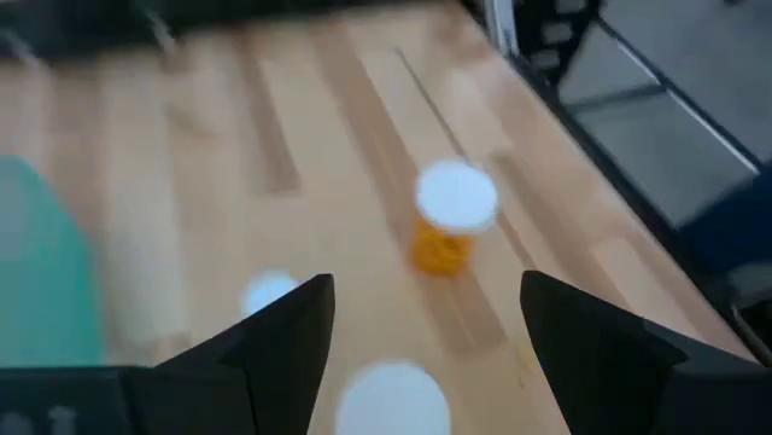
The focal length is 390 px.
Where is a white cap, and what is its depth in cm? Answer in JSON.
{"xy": [456, 197], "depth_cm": 21.3}
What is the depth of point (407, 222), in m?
0.283
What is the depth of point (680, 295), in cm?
26.6
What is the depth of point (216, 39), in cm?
38.7
